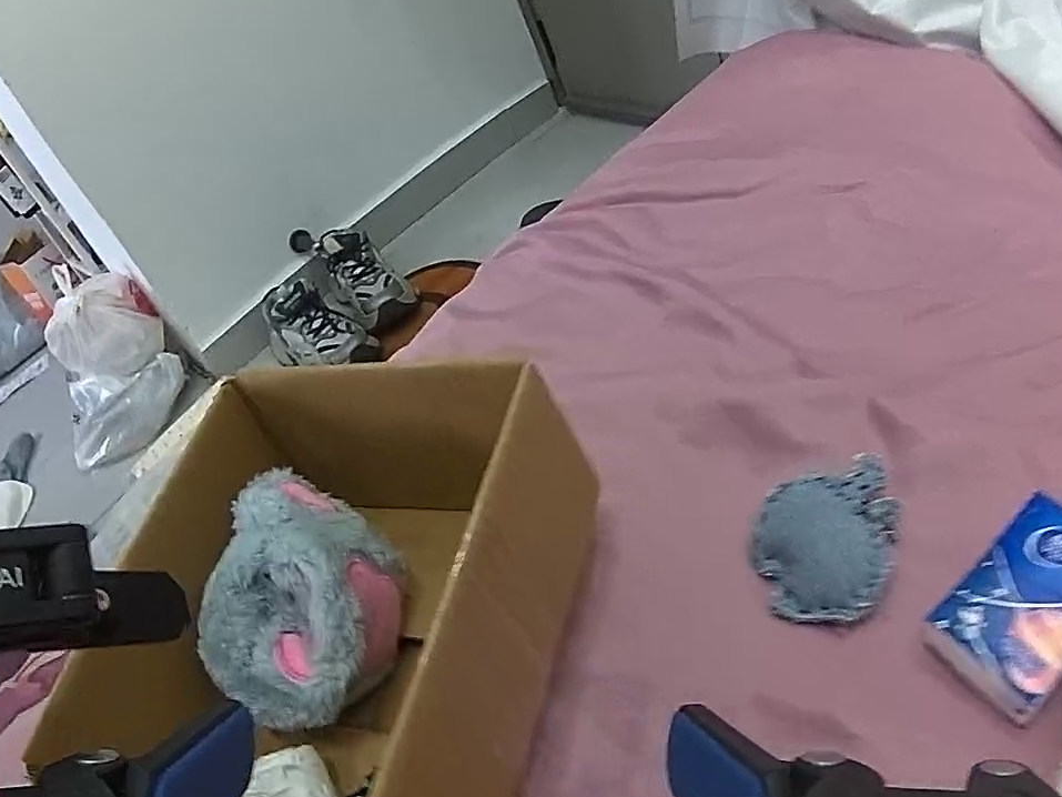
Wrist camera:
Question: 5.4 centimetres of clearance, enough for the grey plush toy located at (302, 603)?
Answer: nope

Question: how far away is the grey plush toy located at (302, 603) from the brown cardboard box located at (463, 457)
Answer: Just about 93 millimetres.

